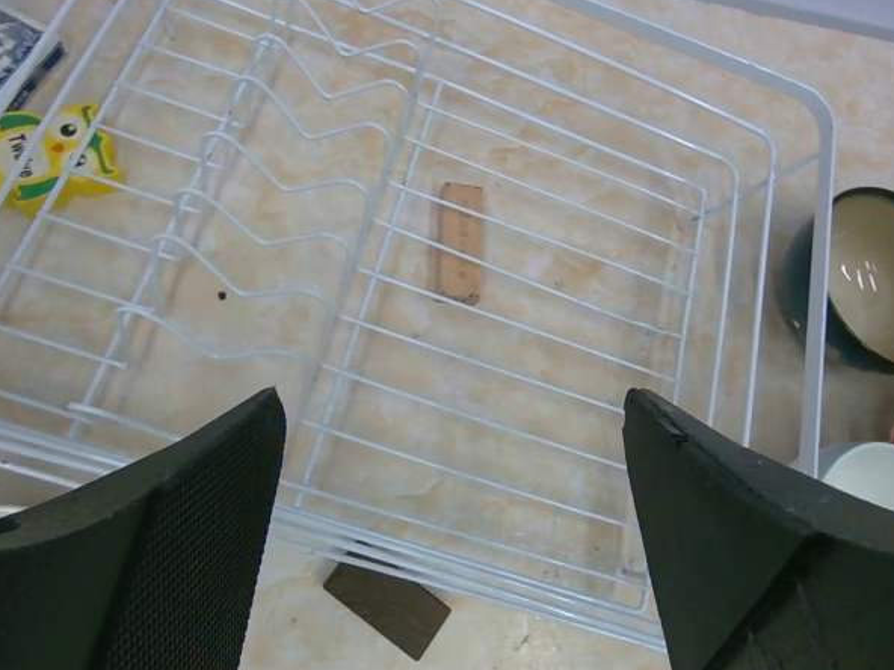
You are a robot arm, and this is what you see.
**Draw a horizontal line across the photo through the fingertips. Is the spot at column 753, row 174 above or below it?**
above

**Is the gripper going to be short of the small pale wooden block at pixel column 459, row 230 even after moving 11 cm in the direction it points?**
yep

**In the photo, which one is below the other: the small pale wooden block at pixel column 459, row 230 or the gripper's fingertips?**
the gripper's fingertips

